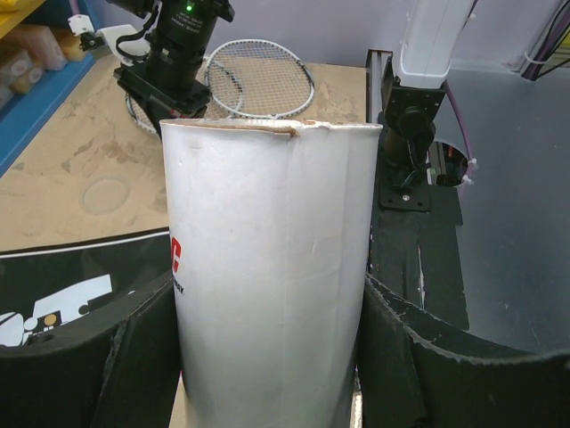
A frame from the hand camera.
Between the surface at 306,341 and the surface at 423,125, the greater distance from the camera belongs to the surface at 423,125.
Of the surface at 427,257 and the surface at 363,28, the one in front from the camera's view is the surface at 427,257.
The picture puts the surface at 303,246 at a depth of 83 millimetres.
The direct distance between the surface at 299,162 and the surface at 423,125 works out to 386 millimetres.
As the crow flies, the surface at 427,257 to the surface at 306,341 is 385 millimetres.
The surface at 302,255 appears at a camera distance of 83 millimetres.
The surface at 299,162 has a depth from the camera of 77 millimetres.
